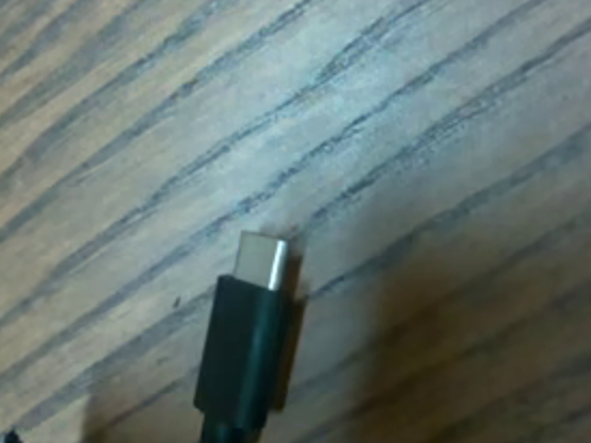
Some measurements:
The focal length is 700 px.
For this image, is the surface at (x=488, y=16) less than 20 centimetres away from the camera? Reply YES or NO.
YES
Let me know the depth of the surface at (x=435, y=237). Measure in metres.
0.108 metres from the camera.
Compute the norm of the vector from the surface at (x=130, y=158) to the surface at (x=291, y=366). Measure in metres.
Around 0.043 metres, point to point.
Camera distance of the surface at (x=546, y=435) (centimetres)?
Depth: 10.5 centimetres.
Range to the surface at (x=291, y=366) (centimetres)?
Estimated at 11.0 centimetres.
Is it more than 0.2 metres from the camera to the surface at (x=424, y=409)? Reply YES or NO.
NO
